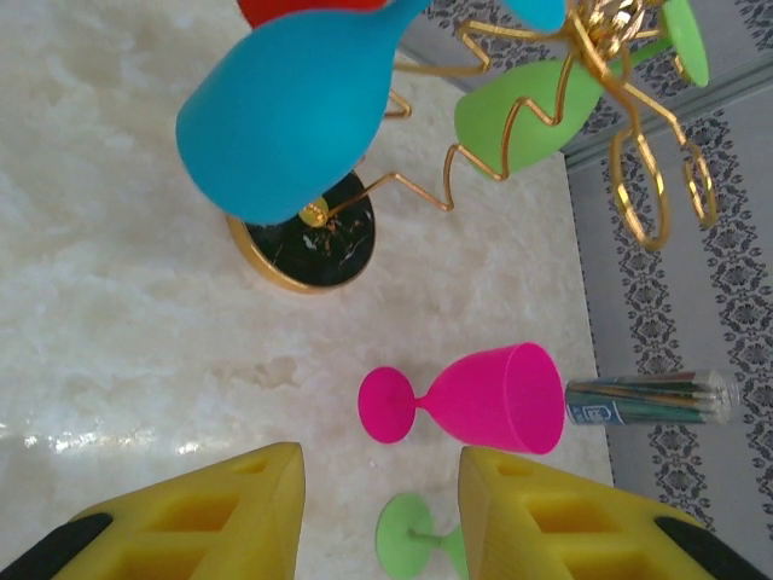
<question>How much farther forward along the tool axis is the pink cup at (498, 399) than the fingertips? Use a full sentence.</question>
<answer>Measured along the approach axis, the fingertips are short of the pink cup at (498, 399) by 19.7 centimeters.</answer>
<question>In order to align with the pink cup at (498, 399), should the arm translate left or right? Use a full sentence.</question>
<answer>The lateral correction needed for the pink cup at (498, 399) is to the right.</answer>
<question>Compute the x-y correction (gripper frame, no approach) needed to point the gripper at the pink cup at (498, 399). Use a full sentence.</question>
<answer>The alignment correction needed for the pink cup at (498, 399) in the gripper frame is 8.1 centimeters right and 14.0 centimeters down.</answer>
